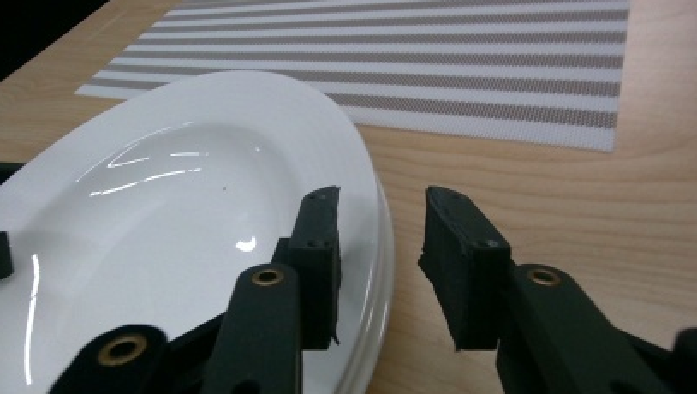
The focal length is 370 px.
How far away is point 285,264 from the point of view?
0.243 ft

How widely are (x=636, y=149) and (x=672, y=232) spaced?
4.3 centimetres

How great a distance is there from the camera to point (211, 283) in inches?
6.35

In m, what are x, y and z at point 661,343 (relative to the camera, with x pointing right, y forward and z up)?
(0.103, 0.121, -0.048)

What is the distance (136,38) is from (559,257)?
467 mm

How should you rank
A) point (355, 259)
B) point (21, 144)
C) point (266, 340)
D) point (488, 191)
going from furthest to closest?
point (21, 144)
point (488, 191)
point (355, 259)
point (266, 340)

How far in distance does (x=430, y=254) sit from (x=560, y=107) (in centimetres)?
14.3

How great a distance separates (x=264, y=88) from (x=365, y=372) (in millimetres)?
133

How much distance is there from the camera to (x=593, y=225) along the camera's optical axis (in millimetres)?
150

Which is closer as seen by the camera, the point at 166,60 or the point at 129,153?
the point at 129,153

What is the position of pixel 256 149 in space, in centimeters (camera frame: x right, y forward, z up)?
(-4.3, 17.3, 2.2)

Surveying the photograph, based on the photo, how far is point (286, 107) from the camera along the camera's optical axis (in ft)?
0.55

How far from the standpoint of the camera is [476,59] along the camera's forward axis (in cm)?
23.1

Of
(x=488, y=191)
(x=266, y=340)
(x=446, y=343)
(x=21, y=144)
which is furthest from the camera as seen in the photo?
(x=21, y=144)

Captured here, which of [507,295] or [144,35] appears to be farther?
[144,35]

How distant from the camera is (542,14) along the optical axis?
0.787ft

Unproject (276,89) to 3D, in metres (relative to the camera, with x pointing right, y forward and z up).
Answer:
(-0.034, 0.175, 0.050)

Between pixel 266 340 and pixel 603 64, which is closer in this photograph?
pixel 266 340

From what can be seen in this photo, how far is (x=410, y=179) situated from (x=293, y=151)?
2.58 inches

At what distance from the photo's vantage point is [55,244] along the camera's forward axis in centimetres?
18.5

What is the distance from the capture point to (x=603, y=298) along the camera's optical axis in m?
0.13

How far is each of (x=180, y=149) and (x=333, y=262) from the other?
15.1 centimetres

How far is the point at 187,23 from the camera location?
40.2cm
